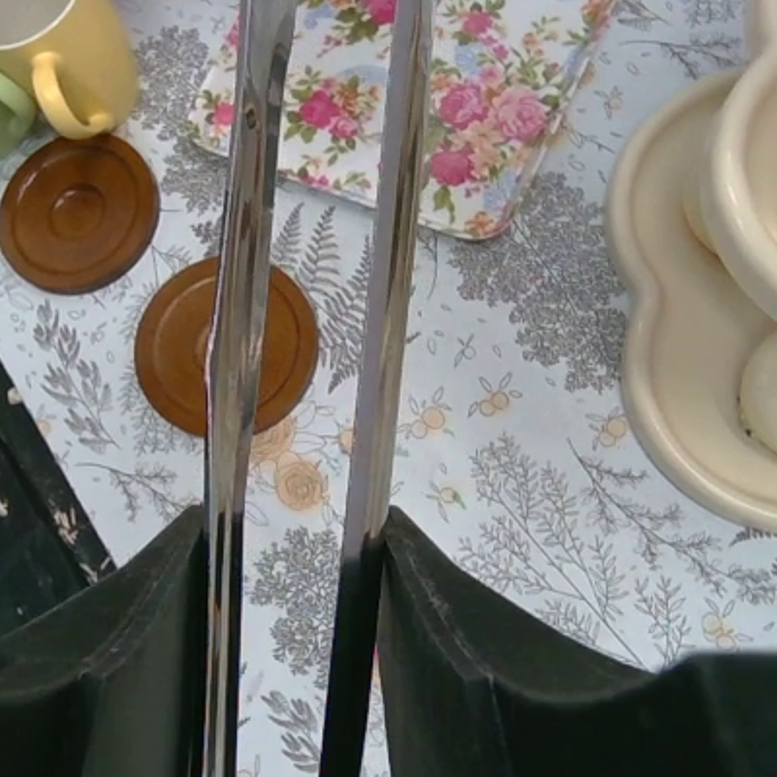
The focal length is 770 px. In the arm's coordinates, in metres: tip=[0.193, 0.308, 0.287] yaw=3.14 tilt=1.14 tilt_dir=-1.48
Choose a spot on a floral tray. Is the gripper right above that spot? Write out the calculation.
Floral tray: at (521, 18)
Where the gripper would land: (409, 587)
Gap right in the picture ≈ 0.081 m
Gap up in the picture ≈ 0.330 m
Picture right, in the arm's axes = (cos(yaw), sin(yaw)) = (cos(3.14), sin(3.14)) = (-1.000, 0.002)
Picture up, in the arm's axes = (-sin(yaw), cos(yaw)) = (-0.002, -1.000)
Move = gap right * picture right + gap up * picture up = 0.081 * (-1.000, 0.002) + 0.330 * (-0.002, -1.000) = (-0.082, -0.330) m
Target = tip + move = (0.193, 0.308) + (-0.082, -0.330) = (0.111, -0.022) m
Length of the move = sqrt((-0.082)^2 + (-0.330)^2) = 0.340 m
Lined up (within 0.02 m)? 0.340 >= 0.02, so no
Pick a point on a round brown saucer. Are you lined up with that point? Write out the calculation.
Round brown saucer: at (80, 202)
Where the gripper would land: (409, 587)
Gap right in the picture ≈ -0.199 m
Gap up in the picture ≈ 0.243 m
Picture right, in the arm's axes = (cos(yaw), sin(yaw)) = (cos(3.14), sin(3.14)) = (-1.000, 0.002)
Picture up, in the arm's axes = (-sin(yaw), cos(yaw)) = (-0.002, -1.000)
Move = gap right * picture right + gap up * picture up = -0.199 * (-1.000, 0.002) + 0.243 * (-0.002, -1.000) = (0.199, -0.243) m
Target = tip + move = (0.193, 0.308) + (0.199, -0.243) = (0.392, 0.065) m
Length of the move = sqrt(0.199^2 + (-0.243)^2) = 0.314 m
Lined up (within 0.02 m)? 0.314 >= 0.02, so no
